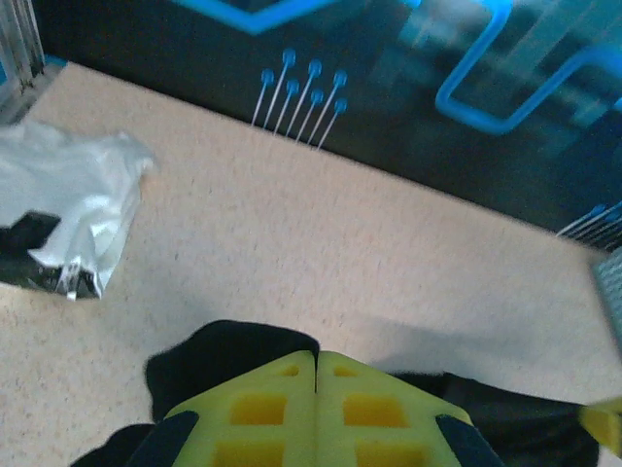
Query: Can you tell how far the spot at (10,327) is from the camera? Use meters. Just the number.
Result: 0.341
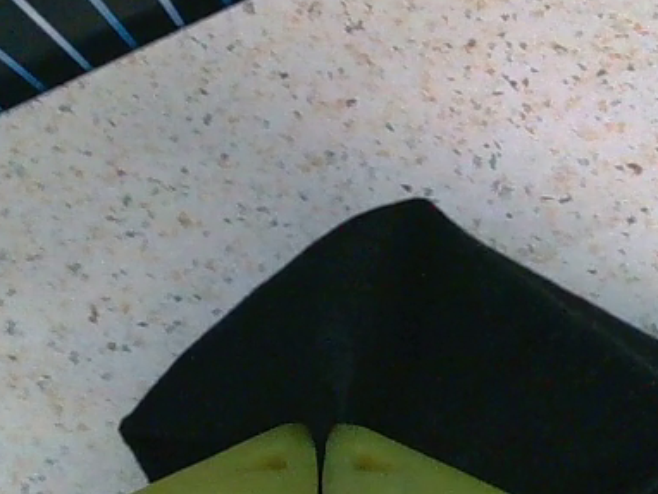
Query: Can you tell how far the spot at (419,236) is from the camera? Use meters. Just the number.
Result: 0.174
